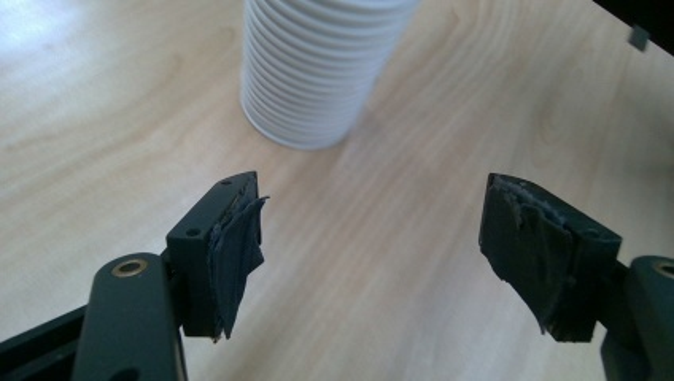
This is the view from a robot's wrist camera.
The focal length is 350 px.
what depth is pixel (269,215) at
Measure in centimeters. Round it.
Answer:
18 cm
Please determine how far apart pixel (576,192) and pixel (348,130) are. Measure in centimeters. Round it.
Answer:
18 cm
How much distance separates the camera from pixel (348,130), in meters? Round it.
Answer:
0.21 m
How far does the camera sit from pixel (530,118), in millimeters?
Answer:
275 mm
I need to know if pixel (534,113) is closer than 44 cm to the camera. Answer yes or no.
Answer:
yes
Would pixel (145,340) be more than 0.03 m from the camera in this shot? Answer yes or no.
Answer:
yes
